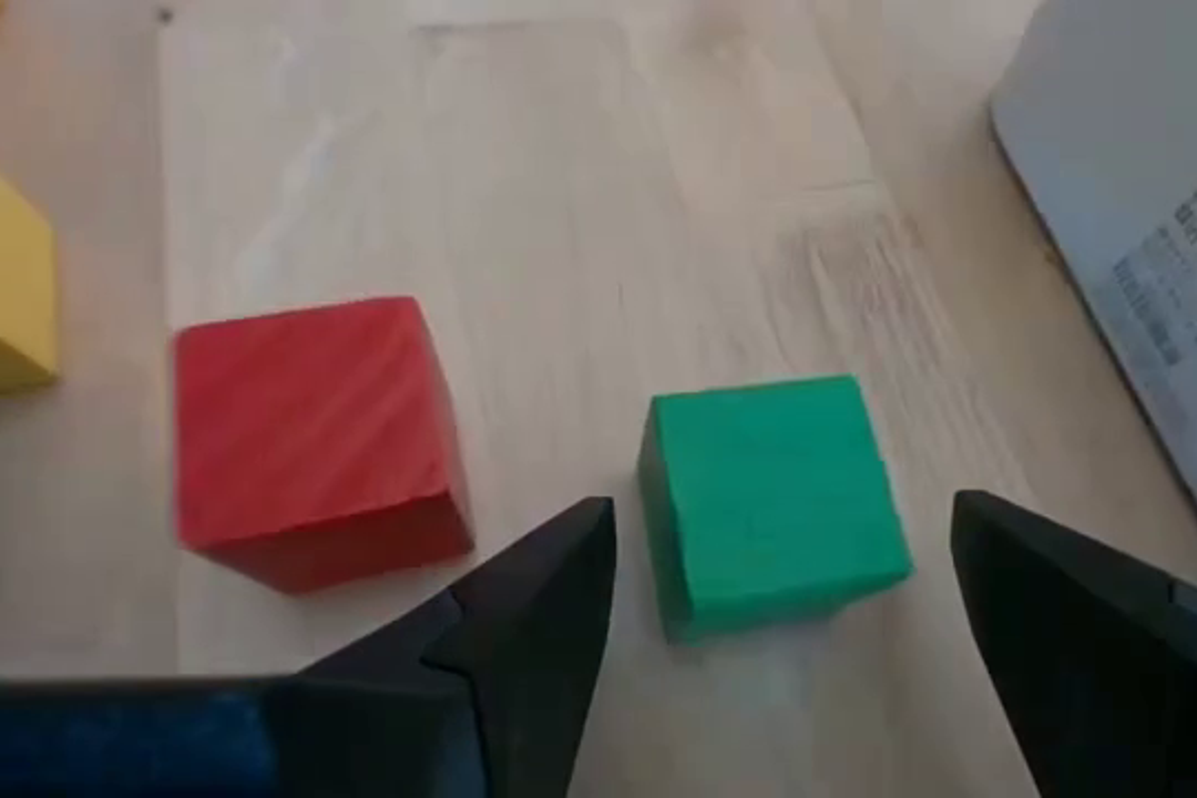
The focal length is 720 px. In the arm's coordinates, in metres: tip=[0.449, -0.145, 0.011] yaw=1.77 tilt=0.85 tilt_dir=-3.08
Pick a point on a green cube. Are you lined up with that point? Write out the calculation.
Green cube: at (772, 499)
Going straight down, the gripper lands at: (776, 526)
Error right in the picture ≈ -0.005 m
Error up in the picture ≈ -0.002 m
Picture right, in the arm's axes = (cos(yaw), sin(yaw)) = (cos(1.77), sin(1.77)) = (-0.198, 0.980)
Picture up, in the arm's axes = (-sin(yaw), cos(yaw)) = (-0.980, -0.198)
Move = error right · picture right + error up · picture up = -0.005 · (-0.198, 0.980) + (-0.002) · (-0.980, -0.198) = (0.003, -0.005) m
Target = tip + move = (0.449, -0.145) + (0.003, -0.005) = (0.452, -0.150) m
Distance to move = √(0.003² + (-0.005)²) = 0.006 m
Lined up (within 0.02 m)? 0.006 < 0.02, so yes
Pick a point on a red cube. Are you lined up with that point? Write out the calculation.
Red cube: at (320, 435)
Going straight down, the gripper lands at: (776, 526)
Error right in the picture ≈ -0.061 m
Error up in the picture ≈ 0.002 m
Picture right, in the arm's axes = (cos(yaw), sin(yaw)) = (cos(1.77), sin(1.77)) = (-0.198, 0.980)
Picture up, in the arm's axes = (-sin(yaw), cos(yaw)) = (-0.980, -0.198)
Move = error right · picture right + error up · picture up = -0.061 · (-0.198, 0.980) + 0.002 · (-0.980, -0.198) = (0.010, -0.060) m
Target = tip + move = (0.449, -0.145) + (0.010, -0.060) = (0.459, -0.205) m
Distance to move = √(0.010² + (-0.060)²) = 0.061 m
Lined up (within 0.02 m)? 0.061 ≥ 0.02, so no
